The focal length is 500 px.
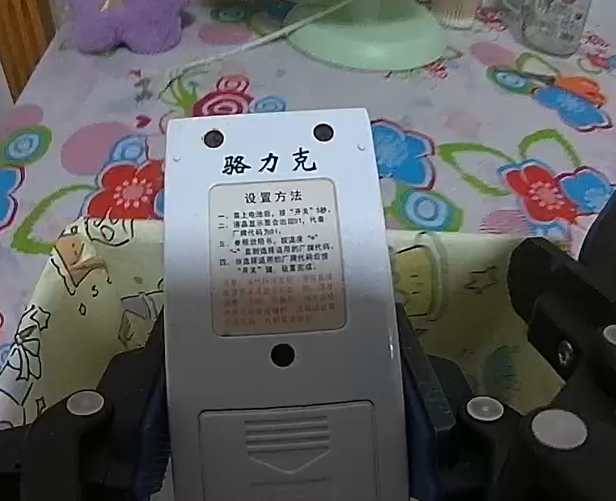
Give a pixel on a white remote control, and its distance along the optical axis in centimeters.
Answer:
(280, 346), 8.9 centimeters

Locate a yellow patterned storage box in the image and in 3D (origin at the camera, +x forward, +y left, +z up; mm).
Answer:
(90, 305), at (179, 83, -23)

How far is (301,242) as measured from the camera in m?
0.09

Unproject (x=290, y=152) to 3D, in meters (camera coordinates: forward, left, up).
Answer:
(0.098, 0.003, 0.019)

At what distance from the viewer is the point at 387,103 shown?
0.41 meters

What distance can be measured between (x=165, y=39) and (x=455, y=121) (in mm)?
288

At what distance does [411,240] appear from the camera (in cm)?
18.0

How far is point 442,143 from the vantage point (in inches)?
14.61

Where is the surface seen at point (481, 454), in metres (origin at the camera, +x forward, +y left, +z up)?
(0.074, -0.029, -0.034)

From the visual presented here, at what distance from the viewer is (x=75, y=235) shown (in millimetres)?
171

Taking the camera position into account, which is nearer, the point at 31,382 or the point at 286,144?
the point at 286,144

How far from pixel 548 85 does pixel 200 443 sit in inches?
19.29

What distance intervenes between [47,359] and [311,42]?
0.40 meters

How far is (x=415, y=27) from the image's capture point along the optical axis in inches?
18.14

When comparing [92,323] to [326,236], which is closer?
[326,236]

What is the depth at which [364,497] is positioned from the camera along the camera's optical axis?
0.08m

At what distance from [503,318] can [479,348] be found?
0.80 inches

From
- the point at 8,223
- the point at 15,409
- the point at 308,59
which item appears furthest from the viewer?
the point at 308,59

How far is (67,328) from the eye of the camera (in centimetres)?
16.2
